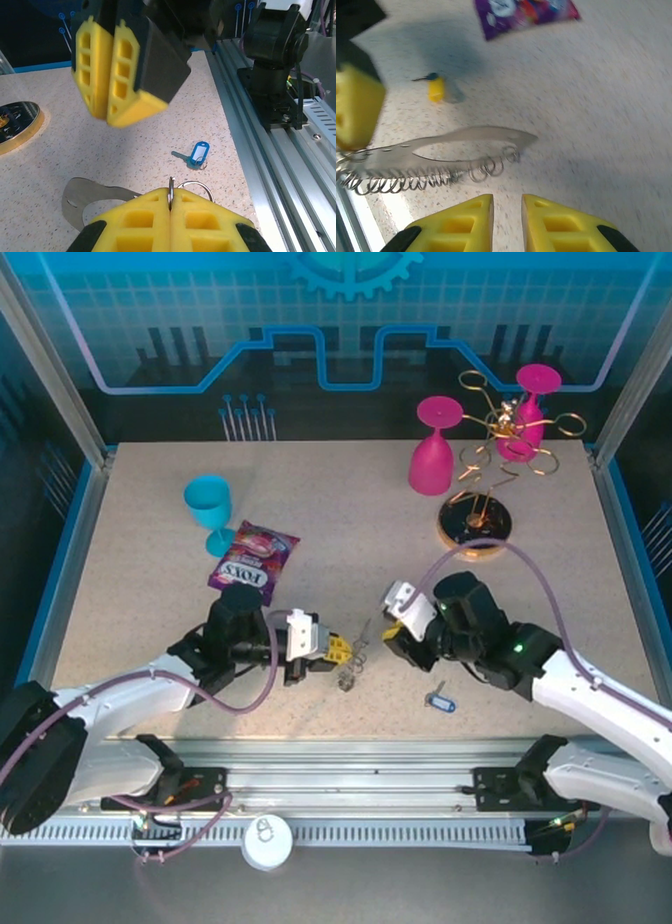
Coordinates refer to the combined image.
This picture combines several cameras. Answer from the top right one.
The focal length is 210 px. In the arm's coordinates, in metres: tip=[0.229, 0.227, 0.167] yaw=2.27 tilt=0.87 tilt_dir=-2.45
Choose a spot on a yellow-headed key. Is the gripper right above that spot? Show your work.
Yellow-headed key: pixel (435, 88)
Spot straight below the gripper: (506, 212)
Error right in the picture ≈ -0.098 m
Error up in the picture ≈ 0.162 m
Picture right, in the arm's axes = (cos(yaw), sin(yaw)) = (cos(2.27), sin(2.27)) = (-0.644, 0.765)
Picture up, in the arm's axes = (-sin(yaw), cos(yaw)) = (-0.765, -0.644)
Move = error right × picture right + error up × picture up = -0.098 × (-0.644, 0.765) + 0.162 × (-0.765, -0.644) = (-0.061, -0.179) m
Goal = tip + move = (0.229, 0.227) + (-0.061, -0.179) = (0.168, 0.048) m
Length of the move = √((-0.061)² + (-0.179)²) = 0.189 m
Lined up (within 0.02 m)? 0.189 ≥ 0.02, so no
